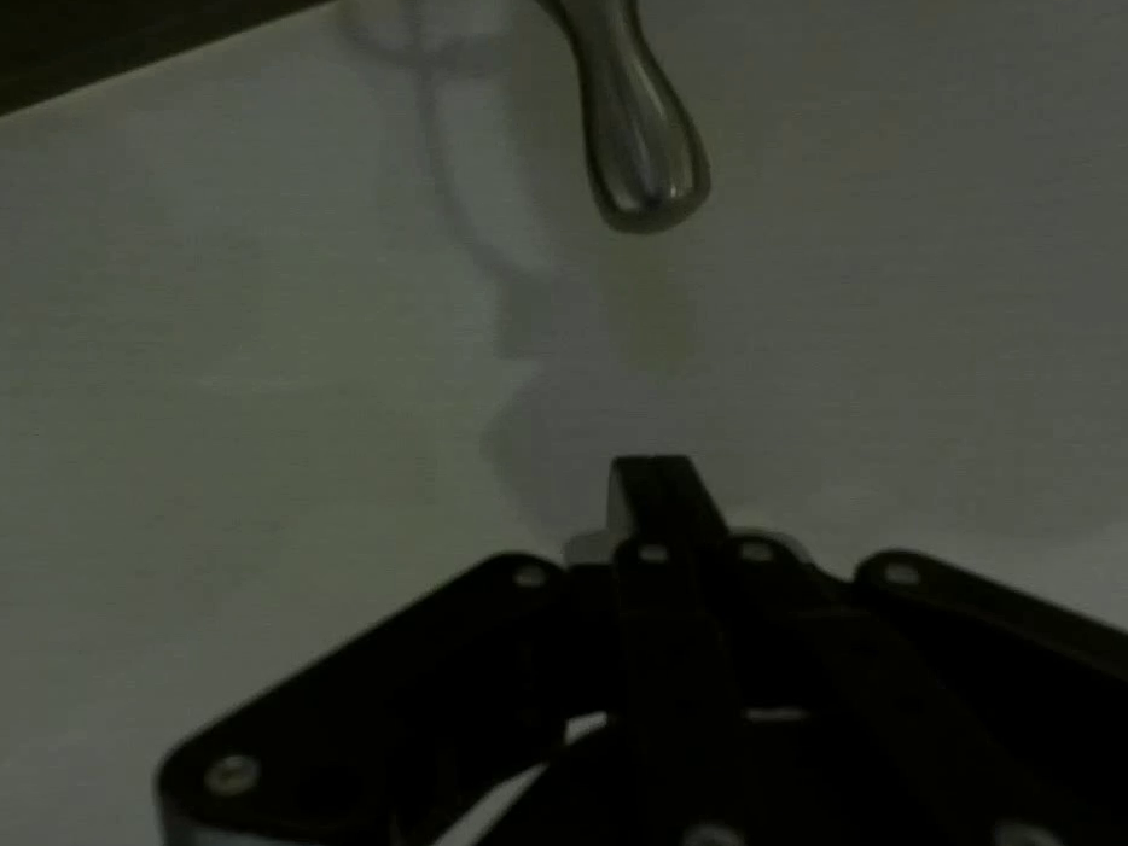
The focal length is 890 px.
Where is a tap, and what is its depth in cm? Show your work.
Location: (645, 158)
Edges: (583, 116), (672, 88)
Apparent size = √((672 − 583)² + (116 − 88)²) = 93 px
True size ≈ 2.1 cm
Distance = focal length × true size ÷ apparent size = 890 × 2.1 ÷ 93 = 20.1 cm
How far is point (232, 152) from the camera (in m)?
0.349
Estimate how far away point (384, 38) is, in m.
0.338
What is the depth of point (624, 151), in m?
0.196
